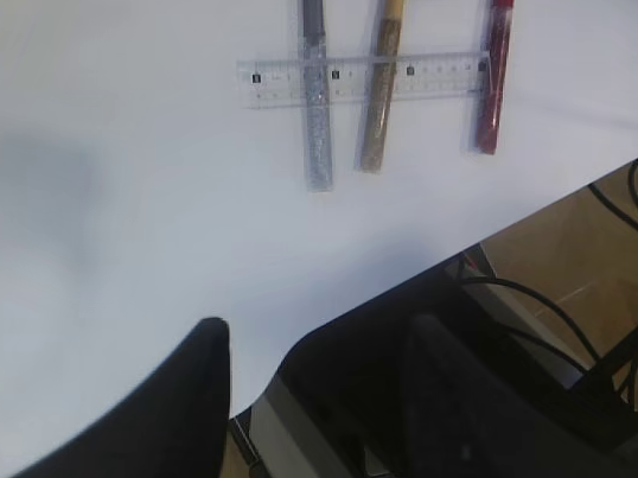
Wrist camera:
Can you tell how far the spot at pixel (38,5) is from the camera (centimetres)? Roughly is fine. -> about 33 cm
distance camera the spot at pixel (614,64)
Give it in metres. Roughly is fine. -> about 0.42 m
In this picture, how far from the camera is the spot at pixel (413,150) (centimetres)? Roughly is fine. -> about 39 cm
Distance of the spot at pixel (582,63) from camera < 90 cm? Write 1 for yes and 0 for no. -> 1
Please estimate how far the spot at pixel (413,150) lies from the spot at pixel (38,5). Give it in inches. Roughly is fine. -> about 10 in
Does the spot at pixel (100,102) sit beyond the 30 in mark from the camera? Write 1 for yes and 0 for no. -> 0
